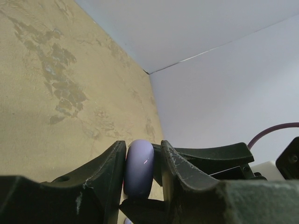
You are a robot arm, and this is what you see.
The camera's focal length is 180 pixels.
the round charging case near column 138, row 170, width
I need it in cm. 1.9 cm.
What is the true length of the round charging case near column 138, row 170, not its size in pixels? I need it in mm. 40 mm.
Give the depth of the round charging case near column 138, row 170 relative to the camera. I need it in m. 0.121 m.
